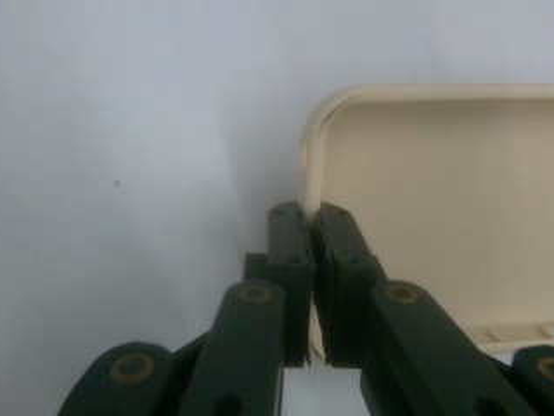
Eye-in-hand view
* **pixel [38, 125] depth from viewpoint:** 11.7 cm.
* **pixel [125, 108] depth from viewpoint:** 12.3 cm.
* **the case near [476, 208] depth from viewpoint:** 14.0 cm.
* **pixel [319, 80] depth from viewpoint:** 14.0 cm.
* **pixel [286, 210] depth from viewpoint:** 10.7 cm.
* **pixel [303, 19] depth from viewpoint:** 13.8 cm.
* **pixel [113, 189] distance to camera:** 12.2 cm.
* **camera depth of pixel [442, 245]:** 14.0 cm.
